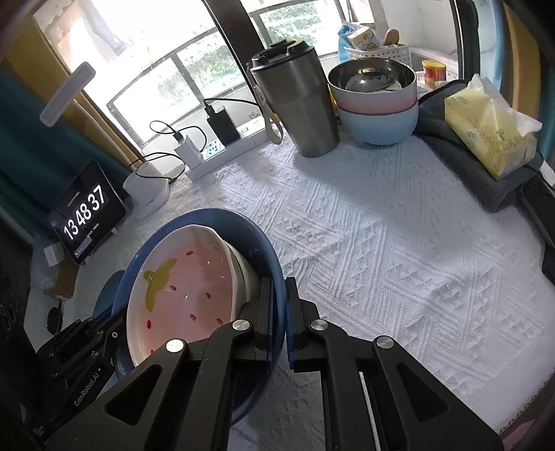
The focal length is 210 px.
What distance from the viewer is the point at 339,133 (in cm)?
28.8

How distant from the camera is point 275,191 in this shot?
291 mm

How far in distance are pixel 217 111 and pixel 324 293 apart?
338 millimetres

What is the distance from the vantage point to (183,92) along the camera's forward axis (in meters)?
1.492

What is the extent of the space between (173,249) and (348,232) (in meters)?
0.168

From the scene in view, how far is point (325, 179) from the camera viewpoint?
267mm

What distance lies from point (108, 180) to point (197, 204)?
29.1 cm

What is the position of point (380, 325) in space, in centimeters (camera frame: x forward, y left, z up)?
(15.0, -8.9, -8.4)

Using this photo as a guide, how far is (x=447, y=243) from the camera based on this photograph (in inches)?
6.19

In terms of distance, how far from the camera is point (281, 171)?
12.16 inches

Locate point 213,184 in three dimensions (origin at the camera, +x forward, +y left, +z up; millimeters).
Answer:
(361, 108, 74)

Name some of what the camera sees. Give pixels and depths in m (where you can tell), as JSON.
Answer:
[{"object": "bowl", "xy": [187, 278], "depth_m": 0.169}, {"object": "tissue pack", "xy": [489, 135]}, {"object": "steel tumbler", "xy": [298, 104], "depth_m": 0.231}]

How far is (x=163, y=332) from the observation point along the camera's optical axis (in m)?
0.147

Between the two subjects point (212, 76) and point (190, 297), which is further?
point (212, 76)

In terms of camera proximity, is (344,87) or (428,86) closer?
(344,87)

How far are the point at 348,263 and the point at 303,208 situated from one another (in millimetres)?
90

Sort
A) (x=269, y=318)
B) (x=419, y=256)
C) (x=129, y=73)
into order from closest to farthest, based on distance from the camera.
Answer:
(x=269, y=318)
(x=419, y=256)
(x=129, y=73)

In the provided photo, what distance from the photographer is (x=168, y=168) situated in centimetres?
45.8
